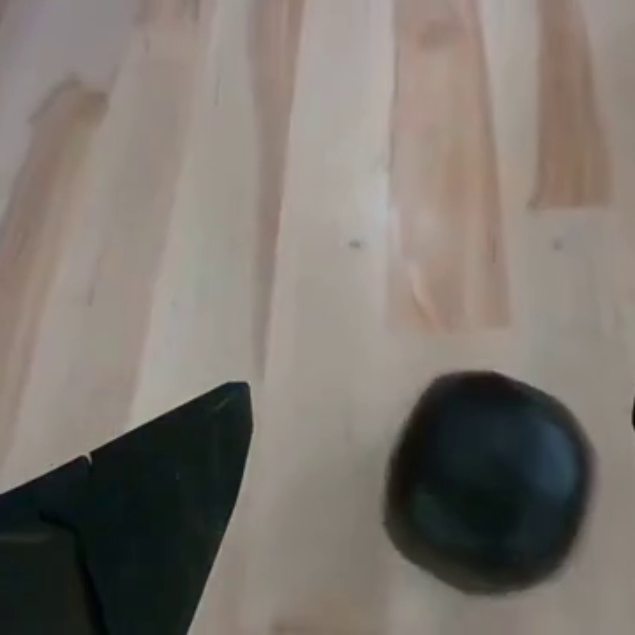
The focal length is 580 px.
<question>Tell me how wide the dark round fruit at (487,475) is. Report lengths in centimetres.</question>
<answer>5.0</answer>
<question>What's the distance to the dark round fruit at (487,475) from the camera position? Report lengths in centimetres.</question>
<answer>13.7</answer>
